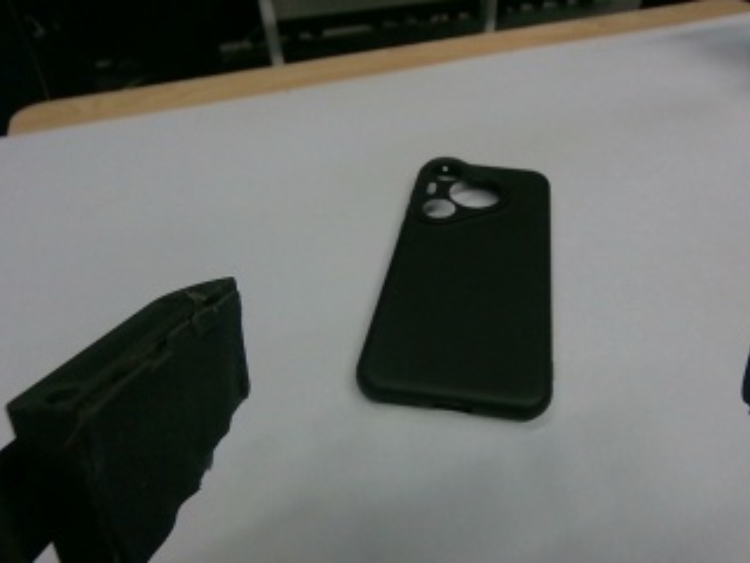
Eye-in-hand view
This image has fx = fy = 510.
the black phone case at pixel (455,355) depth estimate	20.7 cm
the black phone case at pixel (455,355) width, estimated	7.5 cm
